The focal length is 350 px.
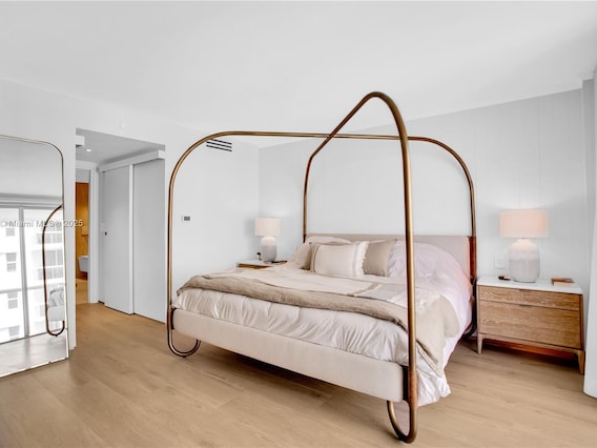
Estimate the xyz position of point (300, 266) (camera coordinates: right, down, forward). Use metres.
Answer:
(0.01, 0.48, 3.94)

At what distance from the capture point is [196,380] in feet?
8.54

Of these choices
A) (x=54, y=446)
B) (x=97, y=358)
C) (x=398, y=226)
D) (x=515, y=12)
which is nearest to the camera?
(x=54, y=446)

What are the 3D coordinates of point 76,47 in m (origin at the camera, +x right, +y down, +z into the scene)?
(-1.56, -1.24, 2.39)

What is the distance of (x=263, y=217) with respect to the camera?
534 cm

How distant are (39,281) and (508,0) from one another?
4.00 metres

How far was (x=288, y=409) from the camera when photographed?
2210 mm

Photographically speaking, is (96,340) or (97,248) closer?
(96,340)

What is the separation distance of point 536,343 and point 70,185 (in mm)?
4326

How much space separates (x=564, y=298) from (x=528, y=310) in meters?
0.27

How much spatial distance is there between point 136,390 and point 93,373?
547 millimetres

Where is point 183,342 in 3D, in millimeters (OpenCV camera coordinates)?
(-1165, 1194, 3471)

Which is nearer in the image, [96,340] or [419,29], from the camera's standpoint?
[419,29]

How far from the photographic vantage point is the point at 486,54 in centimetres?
263

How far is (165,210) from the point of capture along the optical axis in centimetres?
413

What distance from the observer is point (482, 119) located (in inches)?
144

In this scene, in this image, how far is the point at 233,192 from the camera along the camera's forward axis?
4994mm

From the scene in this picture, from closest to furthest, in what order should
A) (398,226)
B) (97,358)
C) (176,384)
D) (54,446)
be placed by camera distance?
(54,446)
(176,384)
(97,358)
(398,226)

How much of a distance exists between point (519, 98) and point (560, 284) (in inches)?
69.9

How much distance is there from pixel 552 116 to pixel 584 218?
3.20 ft

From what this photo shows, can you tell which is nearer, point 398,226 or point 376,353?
point 376,353

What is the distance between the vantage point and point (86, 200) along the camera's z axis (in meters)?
5.37

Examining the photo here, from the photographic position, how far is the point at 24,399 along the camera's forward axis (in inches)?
90.7
